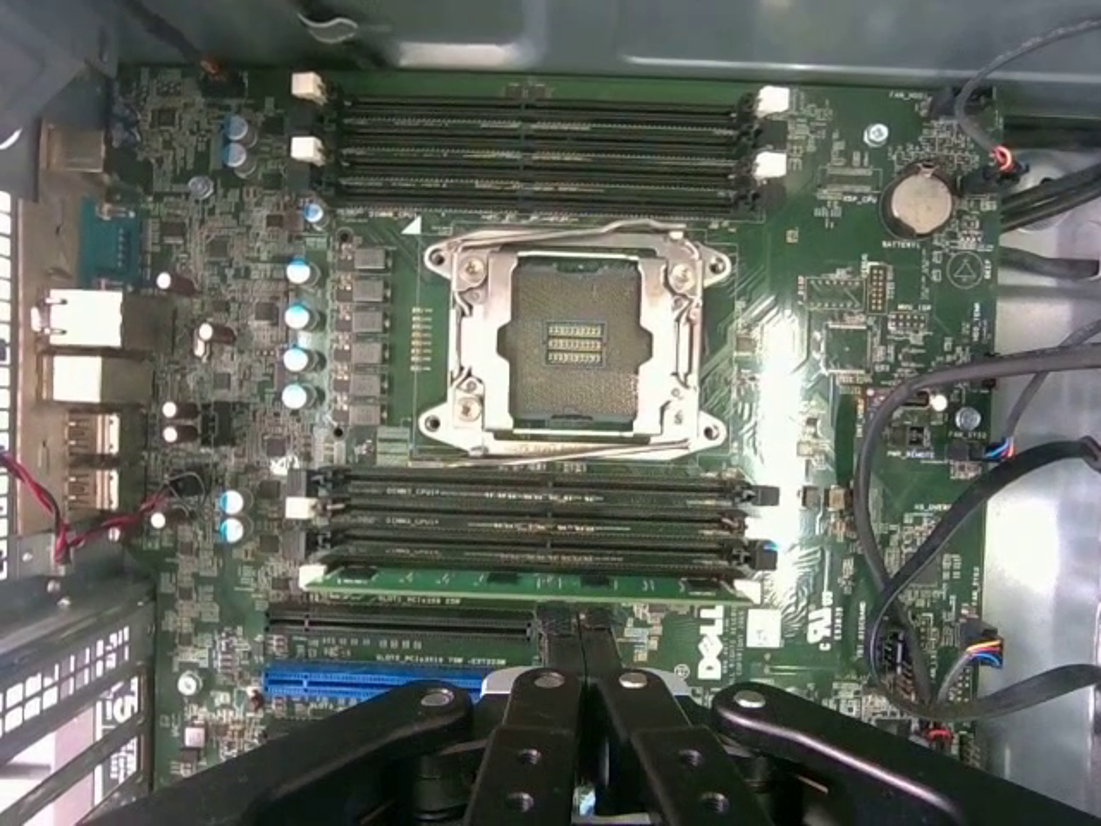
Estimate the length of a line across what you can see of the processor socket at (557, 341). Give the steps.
Actual span ≈ 8.4 cm
Endpoints: (449, 341), (701, 341)
Span in pixels = 701 - 449 = 252 px
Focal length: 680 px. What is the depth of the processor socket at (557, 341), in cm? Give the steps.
Distance = focal length × actual span / span in pixels = 680 × 8.4 / 252 = 22.7 cm
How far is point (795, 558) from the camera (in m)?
0.230
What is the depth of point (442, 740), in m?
0.092
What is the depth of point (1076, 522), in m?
0.243
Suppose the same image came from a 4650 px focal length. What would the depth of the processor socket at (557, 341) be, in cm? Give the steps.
Distance = focal length × actual span / span in pixels = 4650 × 8.4 / 252 = 155.0 cm
